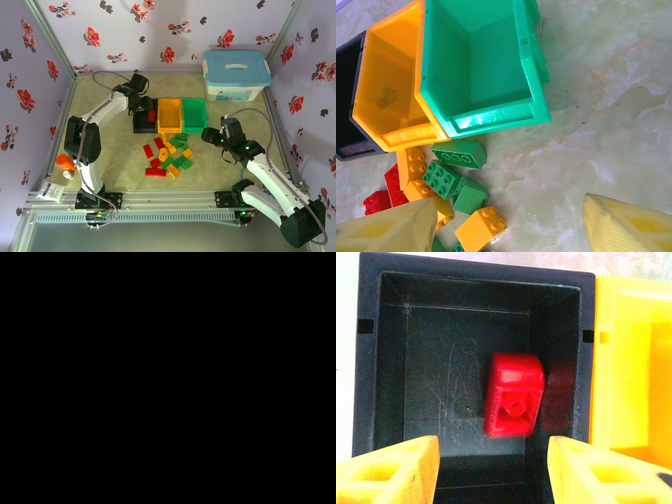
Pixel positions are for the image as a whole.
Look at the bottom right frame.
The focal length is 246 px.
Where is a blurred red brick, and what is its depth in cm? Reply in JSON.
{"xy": [513, 395], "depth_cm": 15.9}
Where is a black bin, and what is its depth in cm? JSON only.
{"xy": [478, 268], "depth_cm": 12.1}
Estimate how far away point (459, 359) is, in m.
0.195
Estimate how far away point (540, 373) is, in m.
0.163
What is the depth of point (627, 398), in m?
0.224
